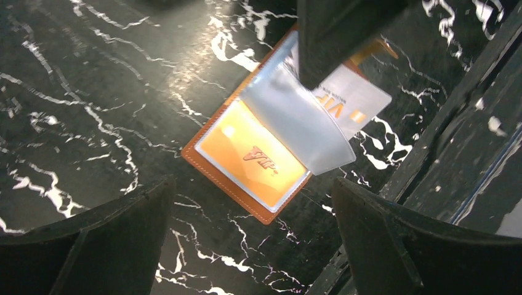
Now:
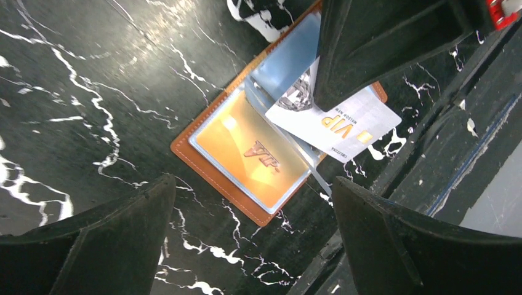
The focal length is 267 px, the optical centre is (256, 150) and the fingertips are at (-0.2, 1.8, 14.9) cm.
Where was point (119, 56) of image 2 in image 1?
[132, 104]
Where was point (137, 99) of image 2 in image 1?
[148, 137]
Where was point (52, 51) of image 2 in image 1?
[84, 108]
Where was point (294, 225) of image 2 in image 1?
[299, 236]
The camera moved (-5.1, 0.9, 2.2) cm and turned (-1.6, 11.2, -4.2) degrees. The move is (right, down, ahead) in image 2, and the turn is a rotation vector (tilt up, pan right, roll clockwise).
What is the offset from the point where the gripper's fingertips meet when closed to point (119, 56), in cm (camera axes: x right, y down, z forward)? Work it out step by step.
In image 1: (132, 104)
Lens distortion: small
Without the rotation = (132, 104) rotated by (1.6, -11.2, 4.2) degrees = (65, 78)
Shift in x = 65 - 119 = -54 px
Pixels from centre = 65 - 256 = -191 px
Depth = (focal length · move right - pixels from centre · move ahead) / shift = (267 · (-5.1) - (-191) · 2.2) / (-54) = (-1361.7 - (-420.2)) / (-54) = -941.5 / (-54) = 17.4 cm
Right of the camera = (x - centre x) · depth / focal length = (119 - 256) · 17.4 / 267 = -8.9 cm
Down from the camera = (y - centre y) · depth / focal length = (56 - 150) · 17.4 / 267 = -6.1 cm
Offset = (right, down, depth) - fingertips = (-8.9, -6.1, 17.4) - (-0.2, 1.8, 14.9) = (-8.7, -7.9, 2.5) cm
Is that point where the fingertips would close? no
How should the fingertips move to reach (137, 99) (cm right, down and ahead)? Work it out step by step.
In image 1: (148, 137)
Lens distortion: small
Without the rotation = (148, 137) rotated by (1.6, -11.2, 4.2) degrees = (83, 117)
Shift in x = 83 - 137 = -54 px
Pixels from centre = 83 - 256 = -173 px
Depth = (focal length · move right - pixels from centre · move ahead) / shift = (267 · (-5.1) - (-173) · 2.2) / (-54) = (-1361.7 - (-380.6)) / (-54) = -981.1 / (-54) = 18.2 cm
Right of the camera = (x - centre x) · depth / focal length = (137 - 256) · 18.2 / 267 = -8.1 cm
Down from the camera = (y - centre y) · depth / focal length = (99 - 150) · 18.2 / 267 = -3.5 cm
Offset = (right, down, depth) - fingertips = (-8.1, -3.5, 18.2) - (-0.2, 1.8, 14.9) = (-7.9, -5.3, 3.3) cm
Is that point where the fingertips would close? no
